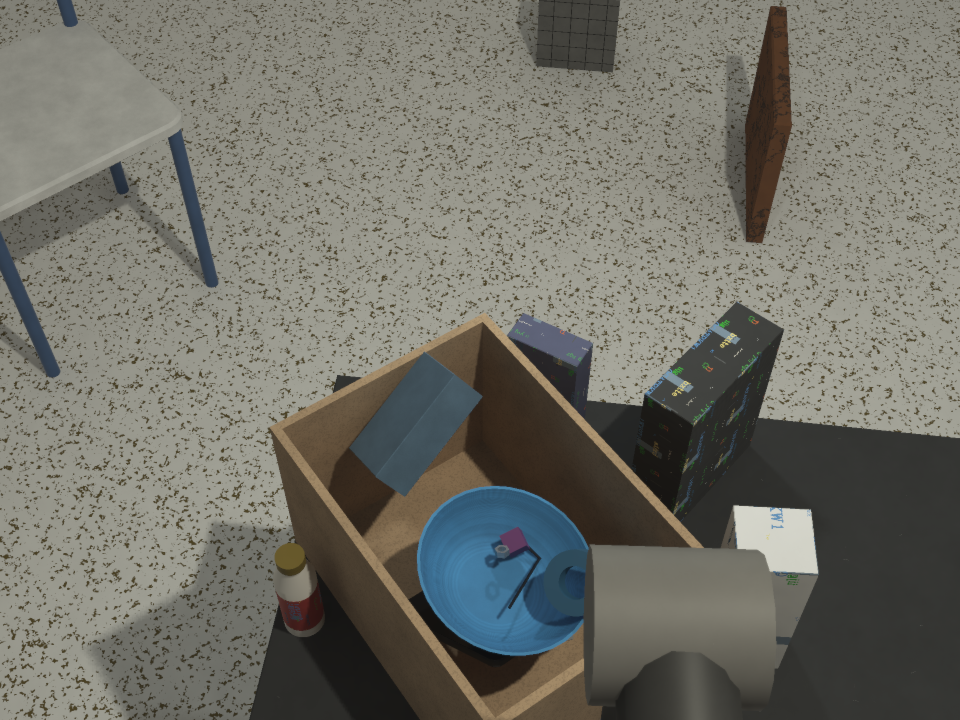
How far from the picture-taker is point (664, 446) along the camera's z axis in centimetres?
128.1

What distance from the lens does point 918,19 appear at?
3.248 metres

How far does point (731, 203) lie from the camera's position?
110.82 inches

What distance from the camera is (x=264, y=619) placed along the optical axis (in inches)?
85.15

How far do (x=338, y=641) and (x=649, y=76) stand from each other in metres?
2.138

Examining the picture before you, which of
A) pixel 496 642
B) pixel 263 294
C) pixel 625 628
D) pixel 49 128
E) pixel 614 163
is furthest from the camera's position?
pixel 614 163

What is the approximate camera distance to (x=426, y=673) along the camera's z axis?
1.129 metres

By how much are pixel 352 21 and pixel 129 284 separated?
1025 mm

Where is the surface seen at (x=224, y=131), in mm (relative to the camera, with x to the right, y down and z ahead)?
(-617, -552, 2972)

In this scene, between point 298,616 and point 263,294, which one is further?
point 263,294

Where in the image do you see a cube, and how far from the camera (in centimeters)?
[515, 541], 122.7 centimeters

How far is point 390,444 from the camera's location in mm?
1220

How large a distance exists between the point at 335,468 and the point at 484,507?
0.177m

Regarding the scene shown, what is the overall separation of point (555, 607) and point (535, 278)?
1.551 meters

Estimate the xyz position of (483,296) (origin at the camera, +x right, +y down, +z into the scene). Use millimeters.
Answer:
(7, -136, 2638)

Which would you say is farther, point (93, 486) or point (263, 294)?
point (263, 294)

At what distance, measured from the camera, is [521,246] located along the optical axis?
2.730 m

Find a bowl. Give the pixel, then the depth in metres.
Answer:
(492, 581), 1.232 metres

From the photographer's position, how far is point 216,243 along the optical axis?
2737mm
